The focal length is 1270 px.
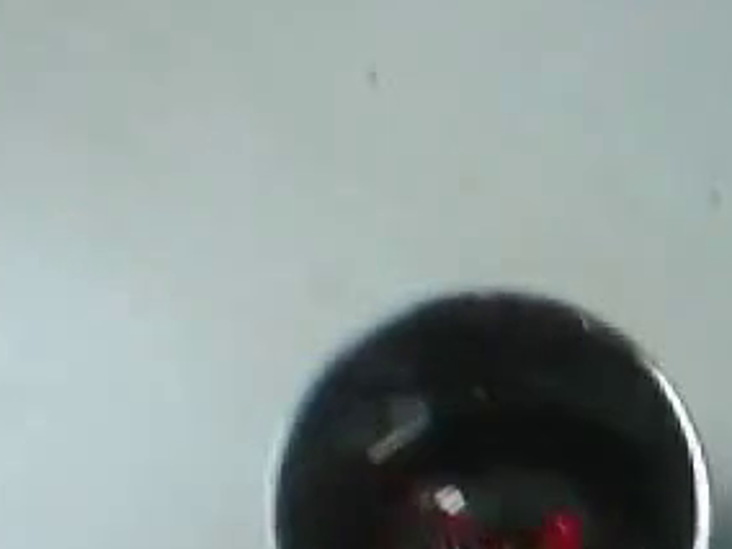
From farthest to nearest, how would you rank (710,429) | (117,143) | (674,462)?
(117,143)
(710,429)
(674,462)

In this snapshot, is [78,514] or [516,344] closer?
[516,344]

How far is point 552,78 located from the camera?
30.3 cm

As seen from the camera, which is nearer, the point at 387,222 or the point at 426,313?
the point at 426,313

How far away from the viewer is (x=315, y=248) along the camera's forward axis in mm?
293

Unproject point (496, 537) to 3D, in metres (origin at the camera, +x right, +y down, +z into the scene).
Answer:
(0.023, 0.047, 0.223)

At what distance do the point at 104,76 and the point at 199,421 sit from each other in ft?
0.309

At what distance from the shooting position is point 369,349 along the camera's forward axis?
0.198 m

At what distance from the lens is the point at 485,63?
0.307m

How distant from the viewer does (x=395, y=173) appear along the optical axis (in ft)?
0.978

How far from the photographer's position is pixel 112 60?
32.4cm

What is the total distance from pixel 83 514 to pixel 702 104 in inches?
6.50

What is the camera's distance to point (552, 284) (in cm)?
27.9

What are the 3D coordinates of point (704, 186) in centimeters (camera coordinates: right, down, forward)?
(7.7, -2.0, 28.4)

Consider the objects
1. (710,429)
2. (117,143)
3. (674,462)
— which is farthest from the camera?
(117,143)

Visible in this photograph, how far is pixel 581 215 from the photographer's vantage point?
0.938ft

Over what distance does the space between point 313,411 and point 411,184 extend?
0.112 metres

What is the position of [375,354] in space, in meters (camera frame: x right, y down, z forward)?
(0.001, 0.012, 0.199)

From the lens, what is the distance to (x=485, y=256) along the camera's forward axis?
0.285m

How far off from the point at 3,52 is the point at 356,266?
0.352 ft

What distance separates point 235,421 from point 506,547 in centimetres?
7.8

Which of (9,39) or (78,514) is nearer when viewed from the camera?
(78,514)

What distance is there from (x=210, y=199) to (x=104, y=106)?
3.8 centimetres
